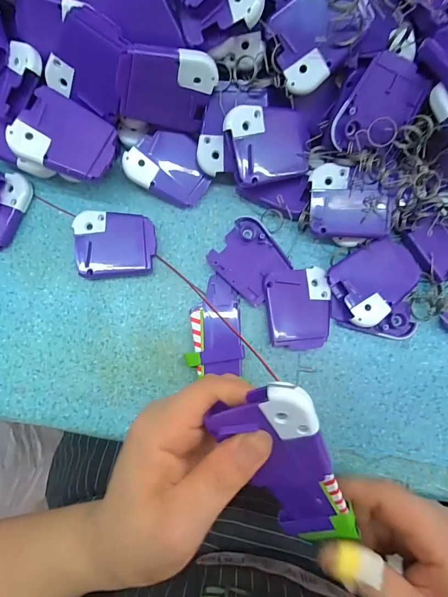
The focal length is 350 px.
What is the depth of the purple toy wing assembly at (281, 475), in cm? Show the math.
Edges: (257, 388), (314, 541)
Real size ≈ 8.7 cm
Size in pixels = sqrt((314 - 257)^2 + (541 - 388)^2) = 163 px
Depth = focal length * real size / size in pixels = 350 * 8.7 / 163 = 18.7 cm
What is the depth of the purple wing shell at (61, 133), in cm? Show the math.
Edges: (18, 115), (110, 166)
Real size ≈ 7.4 cm
Size in pixels = sqrt((110 - 18)^2 + (166 - 115)^2) = 105 px
Depth = focal length * real size / size in pixels = 350 * 7.4 / 105 = 24.7 cm
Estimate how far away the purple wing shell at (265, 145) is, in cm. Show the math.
Edges: (223, 130), (307, 130)
Real size ≈ 6.1 cm
Size in pixels = 307 - 223 = 84 px
Depth = focal length * real size / size in pixels = 350 * 6.1 / 84 = 25.4 cm
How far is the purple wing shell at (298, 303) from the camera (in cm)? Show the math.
Edges: (298, 269), (298, 350)
Real size ≈ 6.2 cm
Size in pixels = 350 - 269 = 81 px
Depth = focal length * real size / size in pixels = 350 * 6.2 / 81 = 26.8 cm
